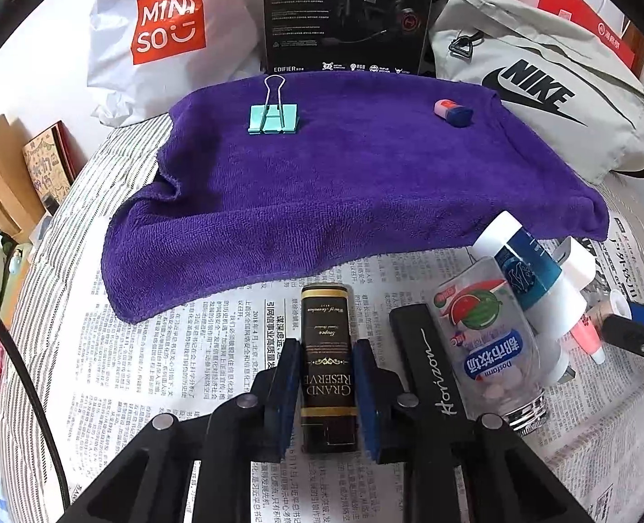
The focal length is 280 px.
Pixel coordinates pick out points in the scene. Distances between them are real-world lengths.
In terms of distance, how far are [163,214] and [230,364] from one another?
0.289 feet

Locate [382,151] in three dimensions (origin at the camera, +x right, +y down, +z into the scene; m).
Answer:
(0.047, -0.088, 0.207)

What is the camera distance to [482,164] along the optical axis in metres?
0.209

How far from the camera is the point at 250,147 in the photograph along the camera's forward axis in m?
0.211

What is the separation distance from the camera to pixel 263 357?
0.404ft

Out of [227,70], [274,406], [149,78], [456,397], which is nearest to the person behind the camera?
[274,406]

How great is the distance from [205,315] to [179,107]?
0.693ft

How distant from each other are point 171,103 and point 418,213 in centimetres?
32.0

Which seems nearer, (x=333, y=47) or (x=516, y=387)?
(x=516, y=387)

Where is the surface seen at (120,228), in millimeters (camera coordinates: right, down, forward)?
(-109, -19, 122)

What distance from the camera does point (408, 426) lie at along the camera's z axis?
6.5cm

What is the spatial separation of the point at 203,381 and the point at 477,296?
13.0cm

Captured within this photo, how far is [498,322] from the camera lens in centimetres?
9.7

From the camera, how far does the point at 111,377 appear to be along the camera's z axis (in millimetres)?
110

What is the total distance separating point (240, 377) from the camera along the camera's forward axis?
11.7 centimetres

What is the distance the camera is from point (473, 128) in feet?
0.818

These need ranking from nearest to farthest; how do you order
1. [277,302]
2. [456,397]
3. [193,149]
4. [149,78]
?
1. [456,397]
2. [277,302]
3. [193,149]
4. [149,78]

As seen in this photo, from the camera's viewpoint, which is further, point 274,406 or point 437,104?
point 437,104

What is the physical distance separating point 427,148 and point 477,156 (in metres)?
0.052

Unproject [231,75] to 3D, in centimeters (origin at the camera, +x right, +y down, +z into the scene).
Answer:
(-11.4, -23.6, 28.1)

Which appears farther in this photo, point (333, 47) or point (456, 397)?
point (333, 47)

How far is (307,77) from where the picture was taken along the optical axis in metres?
0.241

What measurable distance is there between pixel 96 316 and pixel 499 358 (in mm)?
217
